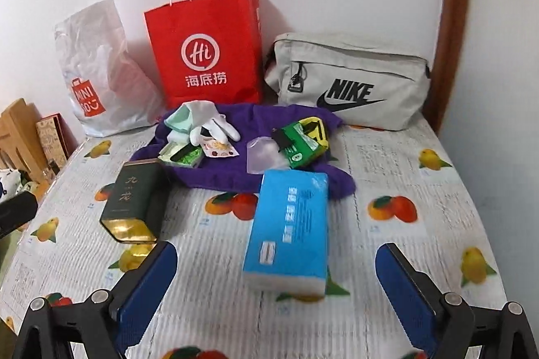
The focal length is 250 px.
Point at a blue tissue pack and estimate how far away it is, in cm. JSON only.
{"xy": [290, 227], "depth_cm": 27.6}
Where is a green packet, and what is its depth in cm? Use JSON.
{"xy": [304, 143], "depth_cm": 39.4}
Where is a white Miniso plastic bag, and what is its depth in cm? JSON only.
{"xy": [99, 75], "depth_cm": 40.6}
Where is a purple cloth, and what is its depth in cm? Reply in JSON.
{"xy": [230, 174], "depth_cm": 37.6}
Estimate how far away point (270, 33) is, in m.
0.553
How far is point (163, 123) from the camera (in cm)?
49.8
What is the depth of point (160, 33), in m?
0.435
